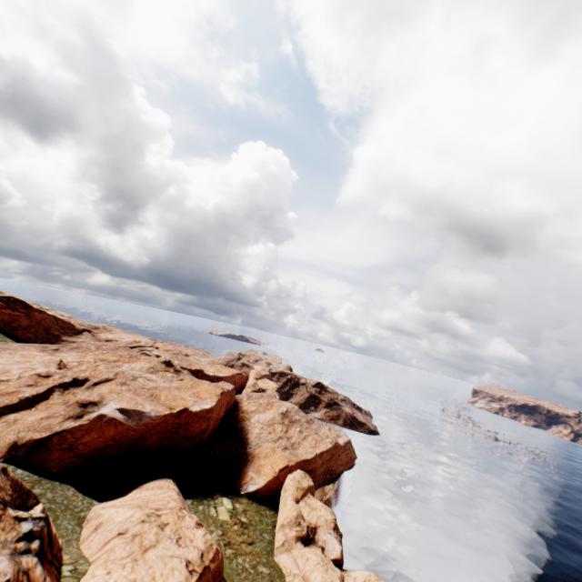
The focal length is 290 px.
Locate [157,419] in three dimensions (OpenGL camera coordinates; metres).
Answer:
(-16.34, -15.78, -35.69)

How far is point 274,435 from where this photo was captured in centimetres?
5300

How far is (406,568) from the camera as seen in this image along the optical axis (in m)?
35.2

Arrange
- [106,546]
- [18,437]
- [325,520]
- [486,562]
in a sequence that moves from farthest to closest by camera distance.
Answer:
[486,562] → [325,520] → [18,437] → [106,546]

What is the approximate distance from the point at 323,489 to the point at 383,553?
13034 millimetres

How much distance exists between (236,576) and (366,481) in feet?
121

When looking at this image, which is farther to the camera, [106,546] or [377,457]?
[377,457]

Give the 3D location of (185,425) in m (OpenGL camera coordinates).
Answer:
(-14.79, -18.73, -40.62)

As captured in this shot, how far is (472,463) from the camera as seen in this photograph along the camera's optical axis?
78.3 m

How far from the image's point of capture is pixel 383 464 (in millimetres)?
64062

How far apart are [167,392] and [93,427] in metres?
15.7

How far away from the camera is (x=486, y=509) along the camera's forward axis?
54.5 m

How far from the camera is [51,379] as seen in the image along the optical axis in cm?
3778

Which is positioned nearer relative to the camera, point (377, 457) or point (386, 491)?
point (386, 491)

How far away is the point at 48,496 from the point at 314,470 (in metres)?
33.8

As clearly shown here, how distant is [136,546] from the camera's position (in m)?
20.5

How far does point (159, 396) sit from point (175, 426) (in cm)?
569

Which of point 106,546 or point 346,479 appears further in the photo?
point 346,479

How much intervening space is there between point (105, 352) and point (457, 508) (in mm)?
73292

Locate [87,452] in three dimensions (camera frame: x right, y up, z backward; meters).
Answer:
(-20.99, -16.67, -30.05)

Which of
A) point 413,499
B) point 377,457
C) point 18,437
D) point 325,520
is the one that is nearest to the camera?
point 18,437

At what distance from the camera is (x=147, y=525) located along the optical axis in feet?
73.4

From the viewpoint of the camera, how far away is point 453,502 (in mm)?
54406
